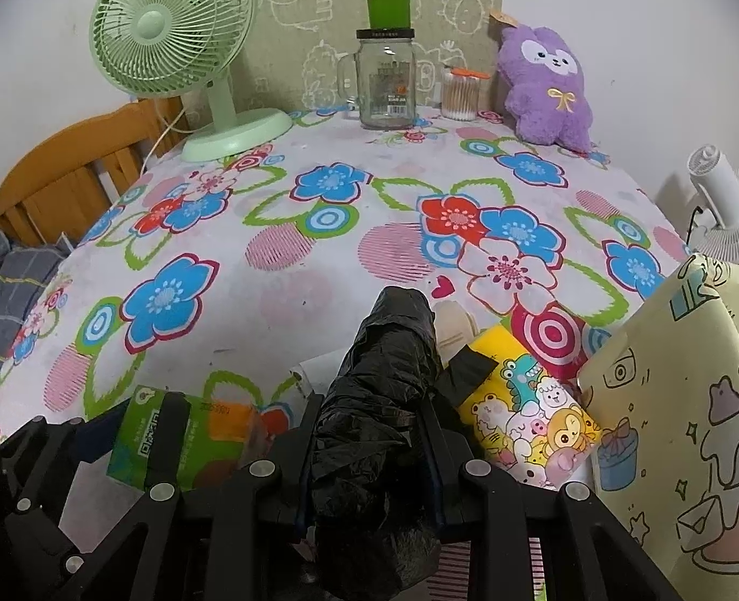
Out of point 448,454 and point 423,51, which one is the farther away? point 423,51
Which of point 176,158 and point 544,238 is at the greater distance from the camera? point 176,158
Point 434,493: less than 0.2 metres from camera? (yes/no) yes
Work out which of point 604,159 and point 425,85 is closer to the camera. point 604,159
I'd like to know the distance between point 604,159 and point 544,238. 0.289 metres
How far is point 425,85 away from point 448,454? 0.545 metres
